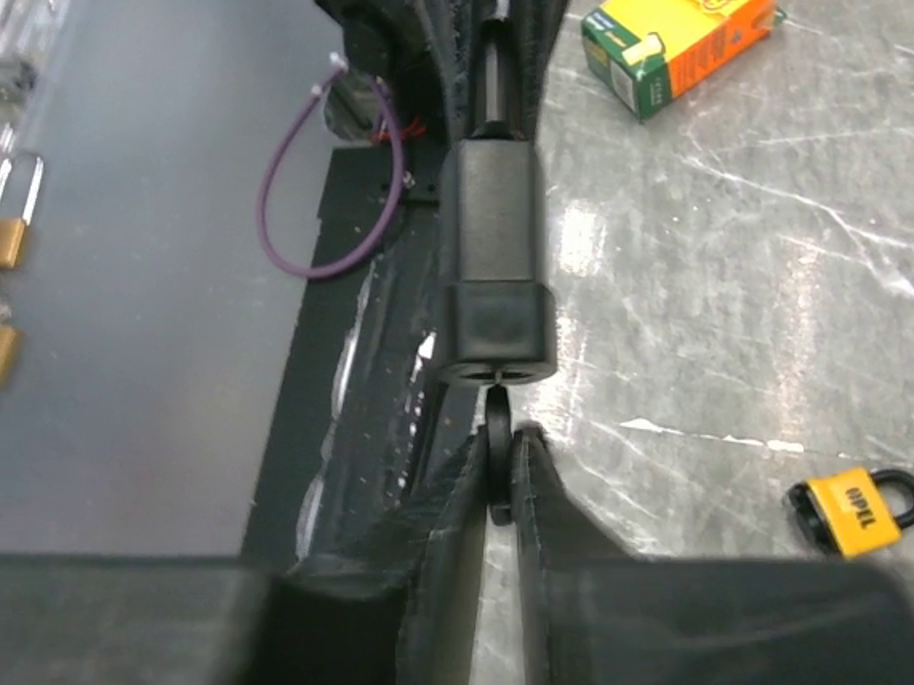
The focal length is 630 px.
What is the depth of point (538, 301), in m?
0.127
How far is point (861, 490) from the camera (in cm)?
34.8
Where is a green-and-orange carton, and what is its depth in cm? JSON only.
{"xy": [655, 45], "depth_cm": 42.3}
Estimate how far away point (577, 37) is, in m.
0.500
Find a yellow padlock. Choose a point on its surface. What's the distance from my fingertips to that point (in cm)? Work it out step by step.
Where the fingertips would meet: pixel (499, 452), depth ≈ 14.9 cm
Yellow padlock: pixel (842, 514), depth ≈ 34.3 cm
Ahead = object depth - fingertip depth = 34.3 - 14.9 = 19.4 cm
Right of the fingertips ≈ 18.1 cm
Down from the fingertips ≈ 5.9 cm
Total distance = √(ahead² + right² + down²) = √(19.4² + 18.1² + 5.9²) = 27.2 cm
